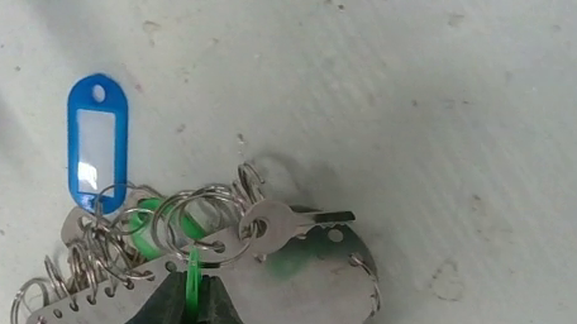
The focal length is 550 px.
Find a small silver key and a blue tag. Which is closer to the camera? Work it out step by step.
Small silver key: pixel (272, 220), depth ≈ 16.1 cm
Blue tag: pixel (98, 106), depth ≈ 18.9 cm
Comparison: 16.1 < 18.9
Closer: small silver key
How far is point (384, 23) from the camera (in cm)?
14.3
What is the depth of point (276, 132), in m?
0.16
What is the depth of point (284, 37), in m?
0.15
